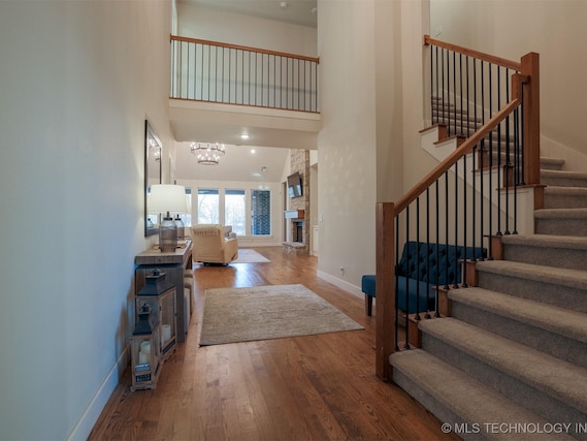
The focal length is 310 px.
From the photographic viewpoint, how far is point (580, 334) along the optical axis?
1.39 metres

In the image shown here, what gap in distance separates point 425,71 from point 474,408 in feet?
12.6

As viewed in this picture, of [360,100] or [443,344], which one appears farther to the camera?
[360,100]

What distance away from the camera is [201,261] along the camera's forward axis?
23.2ft

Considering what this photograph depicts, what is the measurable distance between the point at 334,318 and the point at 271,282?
2098 millimetres

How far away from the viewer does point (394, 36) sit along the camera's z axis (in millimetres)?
3917

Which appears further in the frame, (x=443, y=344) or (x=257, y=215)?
(x=257, y=215)

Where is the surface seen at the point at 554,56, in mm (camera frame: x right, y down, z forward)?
(2927, -1837, 3372)

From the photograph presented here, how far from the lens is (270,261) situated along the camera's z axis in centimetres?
775

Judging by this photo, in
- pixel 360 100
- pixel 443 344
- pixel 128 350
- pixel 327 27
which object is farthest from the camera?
pixel 327 27

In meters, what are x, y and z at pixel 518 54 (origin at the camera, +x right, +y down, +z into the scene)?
(2.87, -2.12, 3.85)

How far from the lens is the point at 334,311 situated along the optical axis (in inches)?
140

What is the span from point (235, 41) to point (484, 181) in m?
7.10

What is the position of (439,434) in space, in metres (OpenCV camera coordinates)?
(0.74, 1.08, 1.54)

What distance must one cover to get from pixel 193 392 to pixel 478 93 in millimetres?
5248

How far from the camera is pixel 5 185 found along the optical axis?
99cm

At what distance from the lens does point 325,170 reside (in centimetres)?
539

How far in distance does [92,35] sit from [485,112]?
4.80 m

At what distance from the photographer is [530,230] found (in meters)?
2.39

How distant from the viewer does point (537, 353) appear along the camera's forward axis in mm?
1559

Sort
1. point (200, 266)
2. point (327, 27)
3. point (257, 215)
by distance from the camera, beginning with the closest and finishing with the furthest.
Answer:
point (327, 27)
point (200, 266)
point (257, 215)

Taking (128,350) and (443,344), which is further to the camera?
(128,350)

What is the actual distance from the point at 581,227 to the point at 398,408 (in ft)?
5.99
